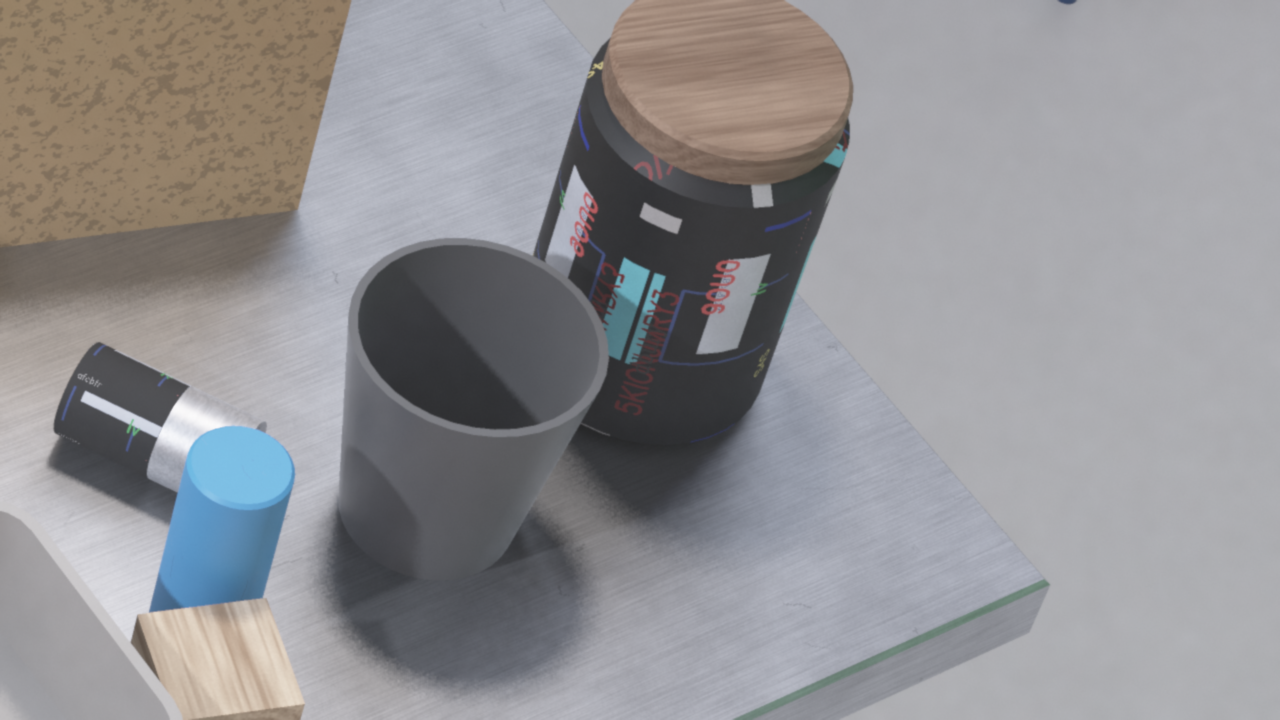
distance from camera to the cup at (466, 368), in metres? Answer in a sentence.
The cup at (466, 368) sits 1.71 m from the camera.

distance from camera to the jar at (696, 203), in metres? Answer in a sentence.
The jar at (696, 203) sits 1.66 m from the camera.

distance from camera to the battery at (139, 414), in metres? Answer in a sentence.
The battery at (139, 414) sits 1.67 m from the camera.

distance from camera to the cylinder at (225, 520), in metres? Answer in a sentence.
The cylinder at (225, 520) sits 1.60 m from the camera.

